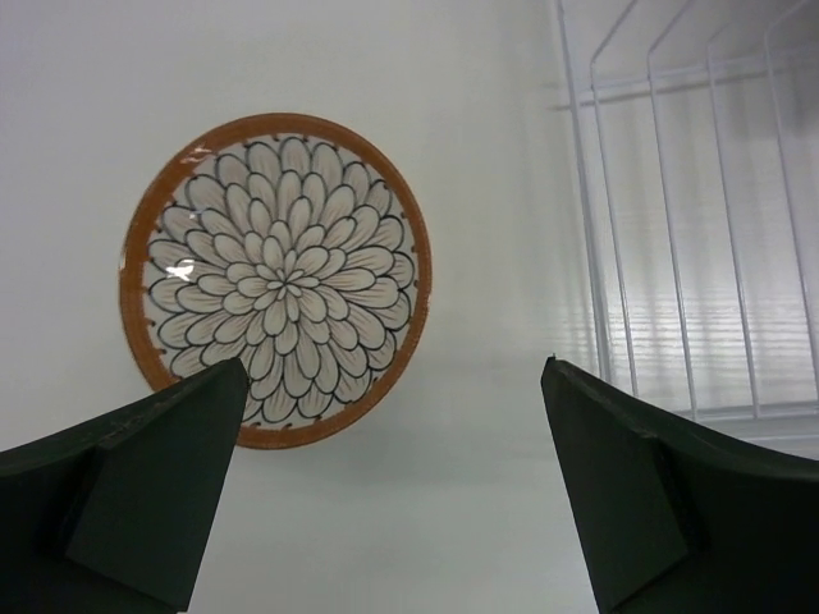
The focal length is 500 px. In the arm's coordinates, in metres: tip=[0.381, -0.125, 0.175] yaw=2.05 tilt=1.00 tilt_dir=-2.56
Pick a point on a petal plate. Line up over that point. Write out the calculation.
Petal plate: at (275, 279)
Spot straight below the gripper: (447, 368)
Offset right in the picture ≈ -0.111 m
Offset up in the picture ≈ 0.059 m
Picture right, in the arm's axes = (cos(yaw), sin(yaw)) = (cos(2.05), sin(2.05)) = (-0.461, 0.887)
Picture up, in the arm's axes = (-sin(yaw), cos(yaw)) = (-0.887, -0.461)
Move = offset right × picture right + offset up × picture up = -0.111 × (-0.461, 0.887) + 0.059 × (-0.887, -0.461) = (-0.001, -0.126) m
New position = tip + move = (0.381, -0.125) + (-0.001, -0.126) = (0.380, -0.251) m
Distance to move = √((-0.001)² + (-0.126)²) = 0.126 m
Lined up already (within 0.02 m)? 0.126 ≥ 0.02, so no
